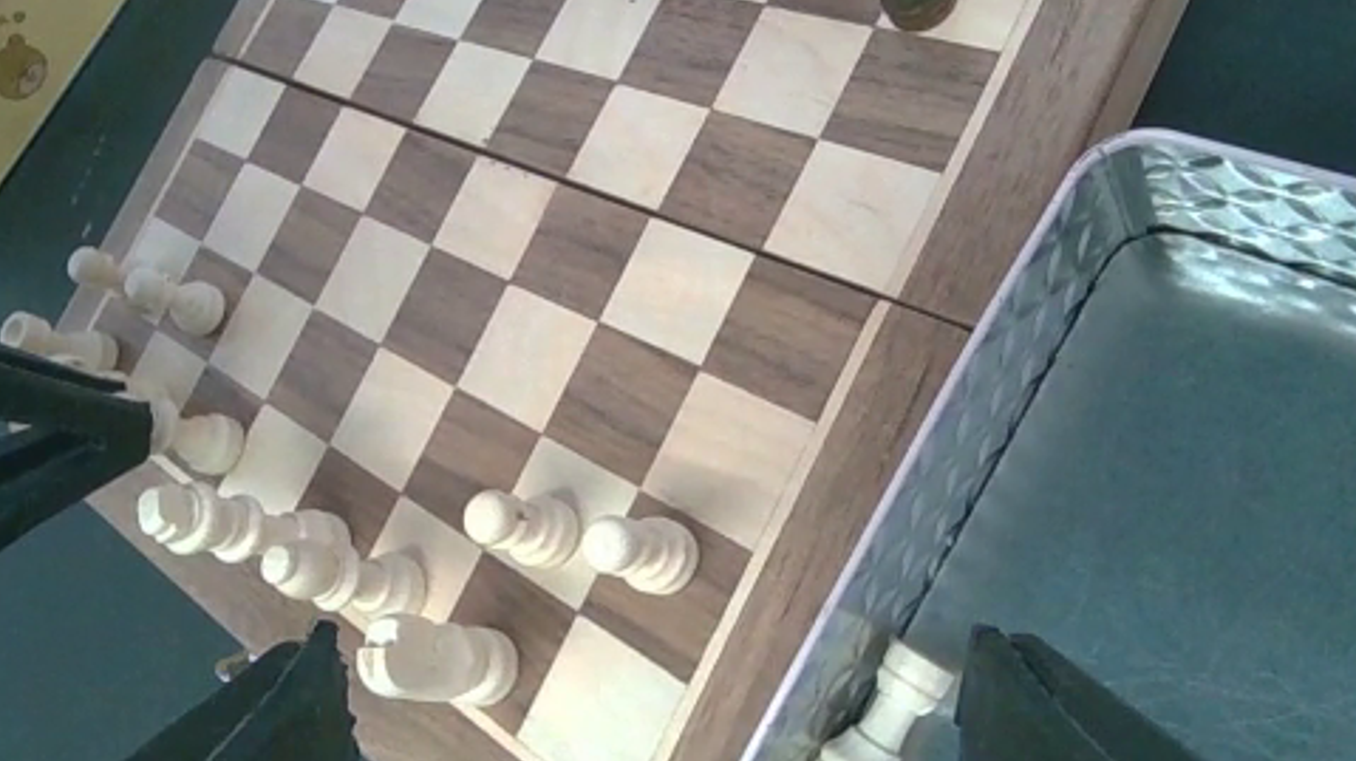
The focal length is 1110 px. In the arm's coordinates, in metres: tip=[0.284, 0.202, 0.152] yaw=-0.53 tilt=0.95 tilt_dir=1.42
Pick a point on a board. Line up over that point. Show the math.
Board: pixel (618, 272)
Where the gripper would land: (969, 746)
Offset right in the image: about -0.070 m
Offset up in the image: about 0.106 m
Image right, in the arm's axes = (cos(yaw), sin(yaw)) = (cos(-0.53), sin(-0.53)) = (0.863, -0.506)
Image up, in the arm's axes = (-sin(yaw), cos(yaw)) = (0.506, 0.863)
Move = offset right * image right + offset up * image up = -0.070 * (0.863, -0.506) + 0.106 * (0.506, 0.863) = (-0.007, 0.127) m
New position = tip + move = (0.284, 0.202) + (-0.007, 0.127) = (0.277, 0.329) m
Distance to move = sqrt((-0.007)^2 + 0.127^2) = 0.127 m
Lined up already (within 0.02 m)? 0.127 >= 0.02, so no
